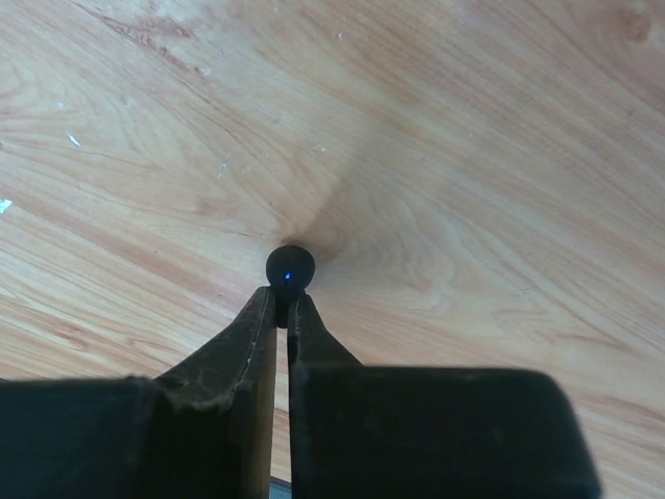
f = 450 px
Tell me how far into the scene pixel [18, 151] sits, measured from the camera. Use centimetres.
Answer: 13.1 centimeters or so.
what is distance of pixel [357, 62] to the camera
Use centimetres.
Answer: 11.1 centimeters from the camera.
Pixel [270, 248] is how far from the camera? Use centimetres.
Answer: Roughly 15.1 centimeters from the viewpoint.
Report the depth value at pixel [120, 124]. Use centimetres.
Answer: Depth: 12.4 centimeters.
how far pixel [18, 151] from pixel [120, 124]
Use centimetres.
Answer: 3.8 centimeters or so.
